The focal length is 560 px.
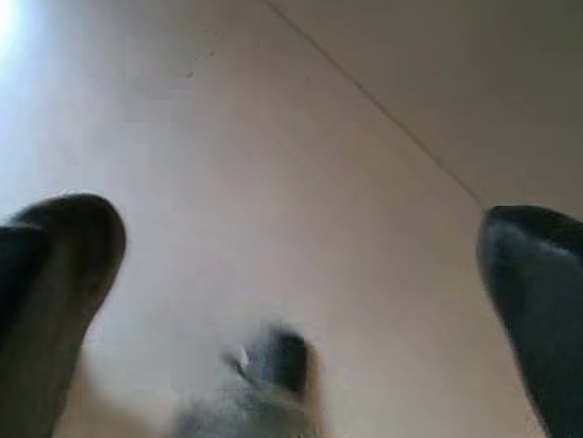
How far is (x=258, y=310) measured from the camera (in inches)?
25.86

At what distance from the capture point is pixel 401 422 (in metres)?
0.663

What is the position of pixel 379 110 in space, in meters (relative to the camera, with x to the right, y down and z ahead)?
(0.102, -0.127, 0.658)

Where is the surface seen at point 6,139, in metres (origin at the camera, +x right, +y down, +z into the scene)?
(-0.349, -0.097, 0.664)

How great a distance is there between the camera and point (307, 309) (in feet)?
2.159

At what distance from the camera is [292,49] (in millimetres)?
661

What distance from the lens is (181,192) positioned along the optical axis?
0.657m

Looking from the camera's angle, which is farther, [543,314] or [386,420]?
[386,420]

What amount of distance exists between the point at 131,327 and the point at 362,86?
0.390 metres

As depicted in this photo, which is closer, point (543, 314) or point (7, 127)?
point (543, 314)

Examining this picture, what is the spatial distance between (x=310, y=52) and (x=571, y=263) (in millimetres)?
618

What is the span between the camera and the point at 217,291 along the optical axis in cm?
65.6

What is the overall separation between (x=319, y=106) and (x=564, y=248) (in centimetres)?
59.3

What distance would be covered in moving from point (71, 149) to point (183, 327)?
252 millimetres

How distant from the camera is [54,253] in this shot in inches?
2.90

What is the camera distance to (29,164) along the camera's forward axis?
662 mm

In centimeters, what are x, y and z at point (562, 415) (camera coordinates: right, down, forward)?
(3.7, 2.7, 8.2)

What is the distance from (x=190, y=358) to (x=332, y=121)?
0.319 metres

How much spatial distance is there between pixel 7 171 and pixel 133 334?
251 millimetres

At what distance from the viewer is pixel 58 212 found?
82 mm
